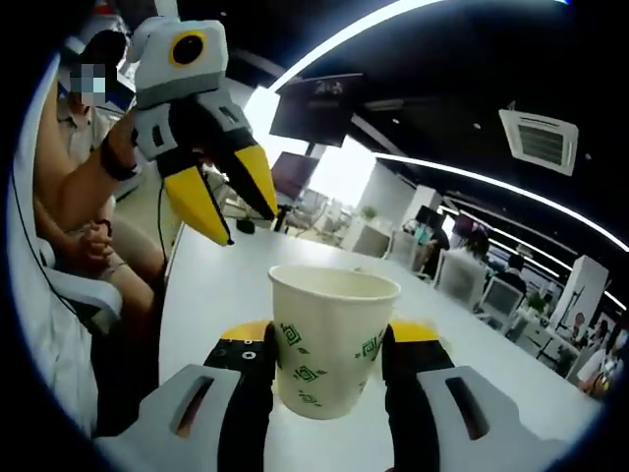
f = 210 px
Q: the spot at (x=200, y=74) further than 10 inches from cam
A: Nope.
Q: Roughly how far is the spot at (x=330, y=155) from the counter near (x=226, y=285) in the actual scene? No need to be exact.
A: About 486 centimeters apart.
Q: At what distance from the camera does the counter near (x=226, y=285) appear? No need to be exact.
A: 36 centimeters, roughly.
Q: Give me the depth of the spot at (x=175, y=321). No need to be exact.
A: Approximately 21 centimeters.
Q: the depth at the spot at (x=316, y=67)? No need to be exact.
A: The camera is 279 centimeters from the spot at (x=316, y=67).
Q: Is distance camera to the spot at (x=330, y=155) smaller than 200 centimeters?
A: Nope.
